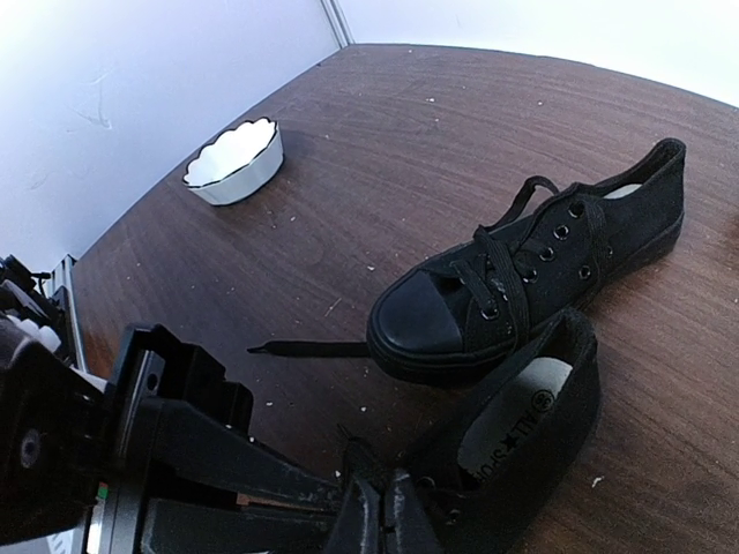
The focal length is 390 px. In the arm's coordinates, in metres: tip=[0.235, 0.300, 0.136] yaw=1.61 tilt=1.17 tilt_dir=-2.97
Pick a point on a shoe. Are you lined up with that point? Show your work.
Shoe: at (470, 305)
Spot straight below the gripper: (453, 521)
Gap right in the picture ≈ 0.028 m
Gap up in the picture ≈ 0.106 m
Picture right, in the arm's axes = (cos(yaw), sin(yaw)) = (cos(1.61), sin(1.61)) = (-0.039, 0.999)
Picture up, in the arm's axes = (-sin(yaw), cos(yaw)) = (-0.999, -0.039)
Move = gap right · picture right + gap up · picture up = 0.028 · (-0.039, 0.999) + 0.106 · (-0.999, -0.039) = (-0.107, 0.024) m
New position = tip + move = (0.235, 0.300) + (-0.107, 0.024) = (0.128, 0.324) m
Length of the move = √((-0.107)² + 0.024²) = 0.110 m
Lined up (within 0.02 m)? 0.110 ≥ 0.02, so no
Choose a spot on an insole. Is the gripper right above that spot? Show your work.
Insole: at (522, 404)
Spot straight below the gripper: (453, 521)
Gap right in the picture ≈ 0.046 m
Gap up in the picture ≈ 0.054 m
Picture right, in the arm's axes = (cos(yaw), sin(yaw)) = (cos(1.61), sin(1.61)) = (-0.039, 0.999)
Picture up, in the arm's axes = (-sin(yaw), cos(yaw)) = (-0.999, -0.039)
Move = gap right · picture right + gap up · picture up = 0.046 · (-0.039, 0.999) + 0.054 · (-0.999, -0.039) = (-0.056, 0.044) m
New position = tip + move = (0.235, 0.300) + (-0.056, 0.044) = (0.179, 0.344) m
Length of the move = √((-0.056)² + 0.044²) = 0.071 m
Lined up (within 0.02 m)? 0.071 ≥ 0.02, so no
